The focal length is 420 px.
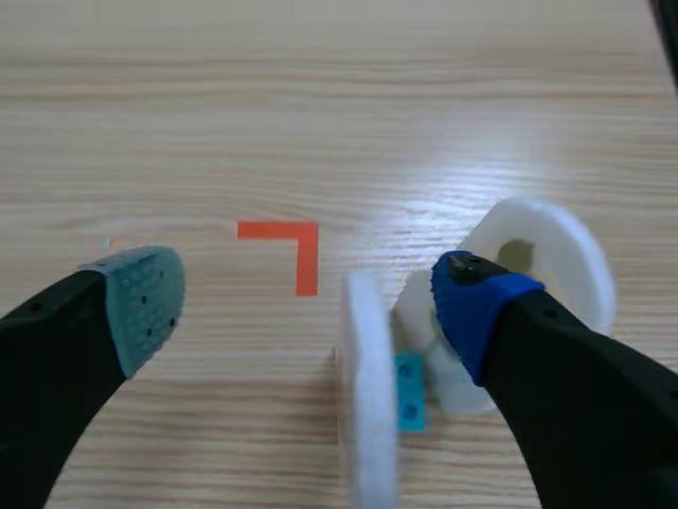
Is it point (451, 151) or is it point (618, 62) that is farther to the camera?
point (618, 62)

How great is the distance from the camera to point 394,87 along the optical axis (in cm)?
26.6

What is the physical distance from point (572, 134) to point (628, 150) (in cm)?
3.7

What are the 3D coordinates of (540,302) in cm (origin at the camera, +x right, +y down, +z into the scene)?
(4.3, 1.1, 9.1)

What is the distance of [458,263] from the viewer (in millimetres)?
113

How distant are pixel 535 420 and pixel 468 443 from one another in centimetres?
13.1

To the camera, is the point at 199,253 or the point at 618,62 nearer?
the point at 199,253

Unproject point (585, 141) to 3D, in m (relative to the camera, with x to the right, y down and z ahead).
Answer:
(0.152, -0.070, 0.261)

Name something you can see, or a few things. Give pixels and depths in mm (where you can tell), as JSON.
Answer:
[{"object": "small teal insert", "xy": [410, 391], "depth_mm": 187}, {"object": "white stand", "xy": [366, 403]}]

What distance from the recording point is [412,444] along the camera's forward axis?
201 millimetres

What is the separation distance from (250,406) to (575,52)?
308mm

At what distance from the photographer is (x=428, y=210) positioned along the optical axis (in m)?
0.240

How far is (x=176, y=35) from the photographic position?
10.66 inches

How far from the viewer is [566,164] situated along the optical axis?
25.5cm

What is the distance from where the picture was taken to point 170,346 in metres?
0.210

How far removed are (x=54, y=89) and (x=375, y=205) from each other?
0.212 m

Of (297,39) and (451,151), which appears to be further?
(297,39)

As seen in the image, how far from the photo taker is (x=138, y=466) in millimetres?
193
